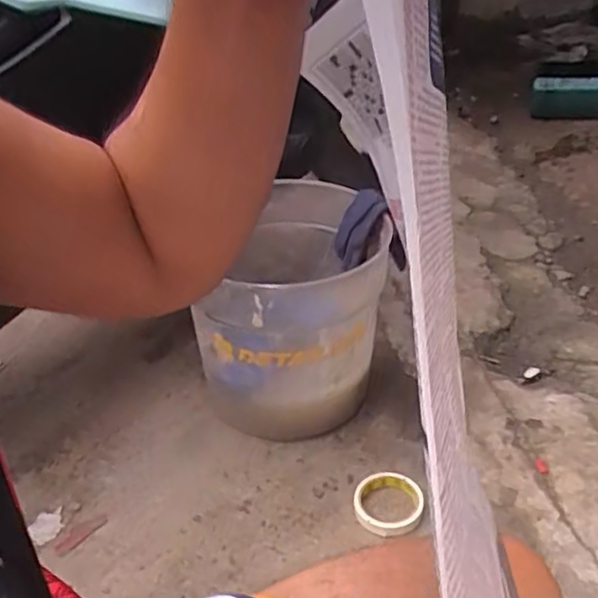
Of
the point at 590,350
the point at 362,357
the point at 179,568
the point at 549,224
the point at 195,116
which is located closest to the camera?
the point at 195,116

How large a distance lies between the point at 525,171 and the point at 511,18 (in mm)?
1093

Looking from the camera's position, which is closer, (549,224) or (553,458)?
(553,458)

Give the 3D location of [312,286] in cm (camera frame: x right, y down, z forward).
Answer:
(1.7, -1.6, 84.2)

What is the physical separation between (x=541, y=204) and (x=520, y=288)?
13.99 inches

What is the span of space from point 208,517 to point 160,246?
0.617m

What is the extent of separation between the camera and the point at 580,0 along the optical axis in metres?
2.253

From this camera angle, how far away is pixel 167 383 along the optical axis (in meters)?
1.131

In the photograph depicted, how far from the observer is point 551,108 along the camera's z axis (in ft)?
5.986

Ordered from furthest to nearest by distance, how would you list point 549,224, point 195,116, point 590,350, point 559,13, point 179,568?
1. point 559,13
2. point 549,224
3. point 590,350
4. point 179,568
5. point 195,116

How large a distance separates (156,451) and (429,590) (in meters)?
0.620

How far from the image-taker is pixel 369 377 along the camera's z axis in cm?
109.9

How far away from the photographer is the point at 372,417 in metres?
1.041

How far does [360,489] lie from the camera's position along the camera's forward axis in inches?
35.90

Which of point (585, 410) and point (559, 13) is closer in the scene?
point (585, 410)

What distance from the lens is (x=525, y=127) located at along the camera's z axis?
6.218ft

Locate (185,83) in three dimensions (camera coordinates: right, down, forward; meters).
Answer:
(-0.054, -0.103, 0.321)

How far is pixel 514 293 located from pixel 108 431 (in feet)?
2.530

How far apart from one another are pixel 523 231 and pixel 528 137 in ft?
1.758

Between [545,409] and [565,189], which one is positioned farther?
[565,189]

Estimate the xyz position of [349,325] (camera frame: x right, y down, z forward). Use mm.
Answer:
(68, 35, 904)

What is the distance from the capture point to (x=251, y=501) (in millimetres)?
929

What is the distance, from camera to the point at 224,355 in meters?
0.939
